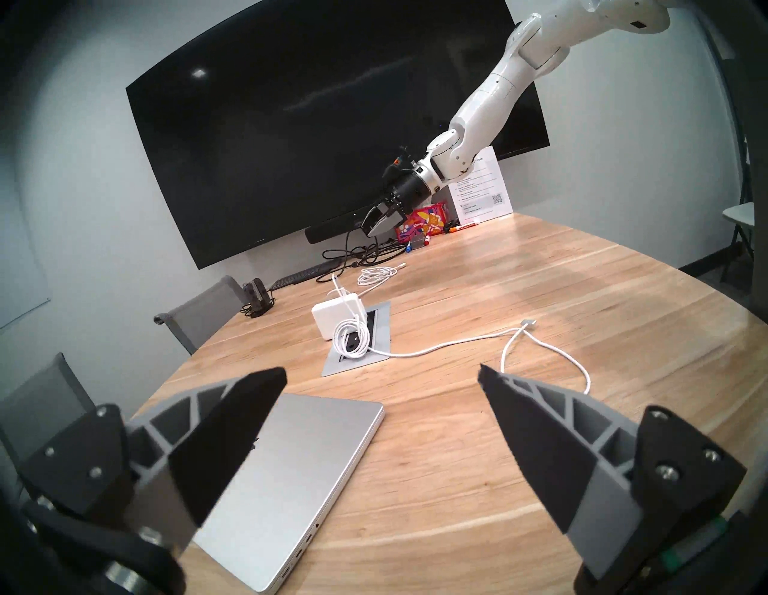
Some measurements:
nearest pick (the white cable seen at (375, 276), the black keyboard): The white cable.
